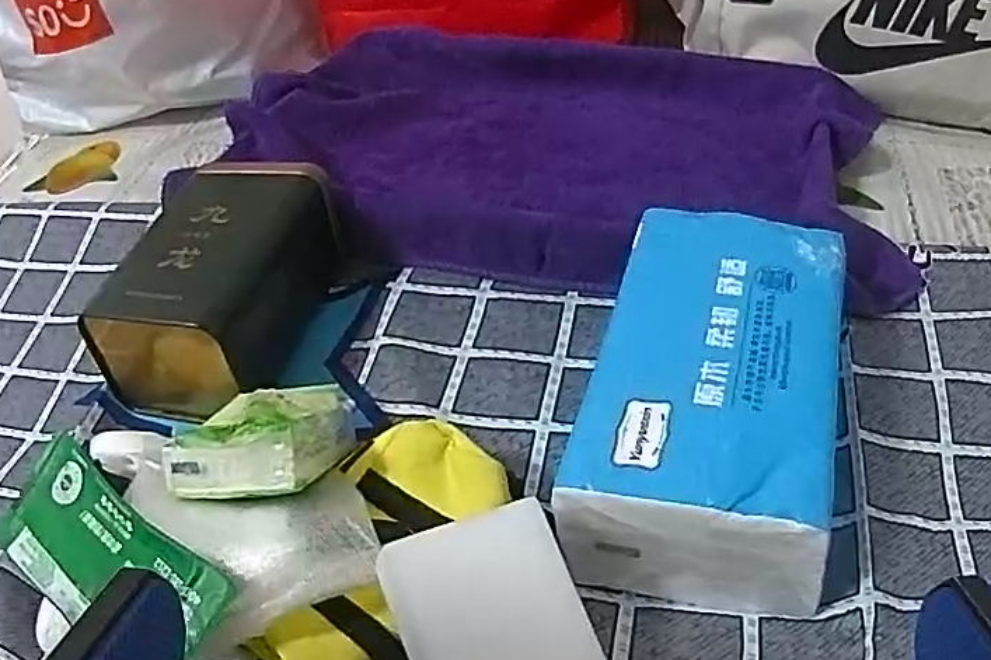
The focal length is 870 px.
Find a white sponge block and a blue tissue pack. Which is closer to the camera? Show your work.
White sponge block: pixel (506, 653), depth ≈ 23.5 cm
Blue tissue pack: pixel (709, 408), depth ≈ 27.6 cm
Compare the depths: 23.5 < 27.6
Answer: white sponge block
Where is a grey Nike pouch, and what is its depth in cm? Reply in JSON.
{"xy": [920, 2], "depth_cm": 48.1}
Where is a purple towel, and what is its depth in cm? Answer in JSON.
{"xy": [548, 149], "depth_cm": 50.9}
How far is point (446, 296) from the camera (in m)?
0.418
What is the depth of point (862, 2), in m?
0.491
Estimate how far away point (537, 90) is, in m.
0.562
